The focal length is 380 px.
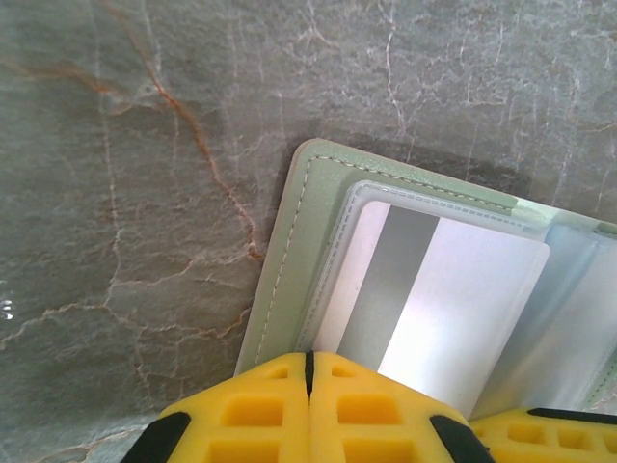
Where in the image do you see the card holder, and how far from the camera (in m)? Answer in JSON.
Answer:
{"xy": [284, 251], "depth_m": 0.085}

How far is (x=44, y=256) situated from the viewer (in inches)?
2.70

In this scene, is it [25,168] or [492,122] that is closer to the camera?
[25,168]

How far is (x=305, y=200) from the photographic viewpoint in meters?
0.082

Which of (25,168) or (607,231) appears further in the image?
(607,231)

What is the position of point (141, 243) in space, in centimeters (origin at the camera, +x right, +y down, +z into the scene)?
(-3.2, 0.2, 7.4)

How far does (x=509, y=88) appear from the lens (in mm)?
94

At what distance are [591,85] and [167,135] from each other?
0.371 feet

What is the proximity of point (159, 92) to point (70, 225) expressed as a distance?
0.029 m

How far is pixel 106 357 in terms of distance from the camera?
0.260ft

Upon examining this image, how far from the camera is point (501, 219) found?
3.92 inches

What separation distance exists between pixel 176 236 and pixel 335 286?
37mm

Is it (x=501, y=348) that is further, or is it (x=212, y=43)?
(x=501, y=348)

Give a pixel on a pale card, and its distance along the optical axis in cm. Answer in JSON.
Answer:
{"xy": [453, 300], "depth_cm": 9.8}

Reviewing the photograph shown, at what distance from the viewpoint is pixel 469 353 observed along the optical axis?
10.7cm

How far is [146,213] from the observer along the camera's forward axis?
73mm

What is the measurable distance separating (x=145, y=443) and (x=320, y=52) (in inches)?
2.92

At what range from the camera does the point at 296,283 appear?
0.286 ft

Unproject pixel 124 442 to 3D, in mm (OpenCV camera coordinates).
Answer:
(-42, 49, 88)

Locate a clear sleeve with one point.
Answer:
(578, 300)
